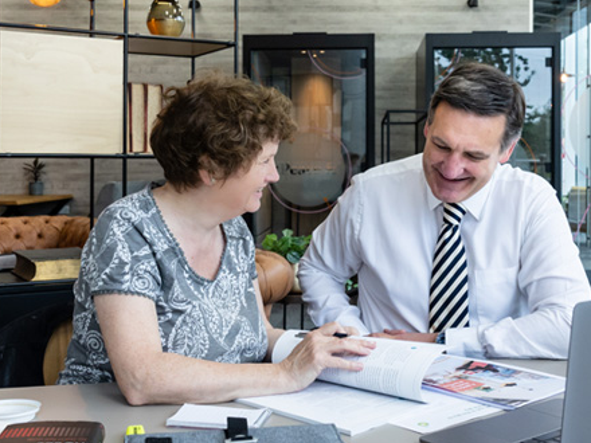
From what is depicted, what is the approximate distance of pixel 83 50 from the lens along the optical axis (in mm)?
3169

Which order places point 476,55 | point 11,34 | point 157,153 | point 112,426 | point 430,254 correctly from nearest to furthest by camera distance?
point 112,426
point 157,153
point 430,254
point 11,34
point 476,55

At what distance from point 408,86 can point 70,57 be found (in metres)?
6.06

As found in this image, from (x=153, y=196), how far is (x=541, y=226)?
1060 millimetres

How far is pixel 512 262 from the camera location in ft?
7.12

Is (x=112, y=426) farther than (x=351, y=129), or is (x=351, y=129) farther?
(x=351, y=129)

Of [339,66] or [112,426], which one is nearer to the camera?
[112,426]

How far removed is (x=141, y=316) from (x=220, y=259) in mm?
345

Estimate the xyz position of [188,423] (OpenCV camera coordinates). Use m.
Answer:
(-0.18, 0.33, 1.28)

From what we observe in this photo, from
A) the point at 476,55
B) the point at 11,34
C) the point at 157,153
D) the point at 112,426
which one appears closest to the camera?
the point at 112,426

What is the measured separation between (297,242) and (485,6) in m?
5.63

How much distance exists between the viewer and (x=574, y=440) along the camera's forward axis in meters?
1.00

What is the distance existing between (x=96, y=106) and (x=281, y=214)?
192 inches

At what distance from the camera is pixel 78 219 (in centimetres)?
470

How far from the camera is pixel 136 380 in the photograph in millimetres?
1396

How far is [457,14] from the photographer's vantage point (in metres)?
8.68

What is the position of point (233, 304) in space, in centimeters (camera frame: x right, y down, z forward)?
(-14, 19, 176)

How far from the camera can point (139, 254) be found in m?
1.57

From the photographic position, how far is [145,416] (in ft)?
4.44

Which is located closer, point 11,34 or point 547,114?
point 11,34

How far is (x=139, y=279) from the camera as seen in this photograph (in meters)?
1.52

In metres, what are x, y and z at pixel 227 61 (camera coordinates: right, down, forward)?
(-0.77, -1.82, 8.90)

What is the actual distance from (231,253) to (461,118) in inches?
28.5
